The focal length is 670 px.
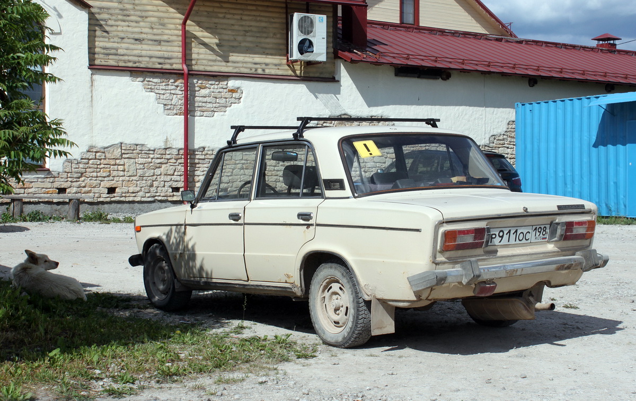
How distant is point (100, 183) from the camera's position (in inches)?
654

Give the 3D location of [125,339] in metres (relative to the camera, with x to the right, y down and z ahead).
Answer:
(-1.47, 1.06, 5.12)

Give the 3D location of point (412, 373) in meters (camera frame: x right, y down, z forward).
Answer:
(0.61, 1.12, 4.35)

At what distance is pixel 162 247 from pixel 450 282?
3.47m

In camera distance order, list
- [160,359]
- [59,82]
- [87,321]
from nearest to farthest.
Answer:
1. [160,359]
2. [87,321]
3. [59,82]

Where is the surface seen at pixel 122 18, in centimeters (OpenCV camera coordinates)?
(-485, -450, 1666)

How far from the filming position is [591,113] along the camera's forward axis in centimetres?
1644

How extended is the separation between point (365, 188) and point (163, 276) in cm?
279

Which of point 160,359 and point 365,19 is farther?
point 365,19

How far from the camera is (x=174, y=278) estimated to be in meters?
6.57

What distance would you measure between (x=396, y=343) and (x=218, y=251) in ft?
5.93

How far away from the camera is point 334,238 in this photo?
4.90 m

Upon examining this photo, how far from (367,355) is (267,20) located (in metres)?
14.6

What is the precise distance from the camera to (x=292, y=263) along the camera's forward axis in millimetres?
5293

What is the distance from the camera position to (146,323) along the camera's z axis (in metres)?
5.67

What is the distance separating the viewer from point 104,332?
523 centimetres

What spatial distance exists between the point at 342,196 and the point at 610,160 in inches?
516

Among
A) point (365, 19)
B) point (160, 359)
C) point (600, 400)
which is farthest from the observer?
point (365, 19)

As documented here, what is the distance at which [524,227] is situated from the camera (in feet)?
15.4

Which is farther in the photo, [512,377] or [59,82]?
[59,82]

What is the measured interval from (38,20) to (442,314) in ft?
14.1

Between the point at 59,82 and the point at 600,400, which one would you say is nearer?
the point at 600,400

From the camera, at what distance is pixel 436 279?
13.8ft
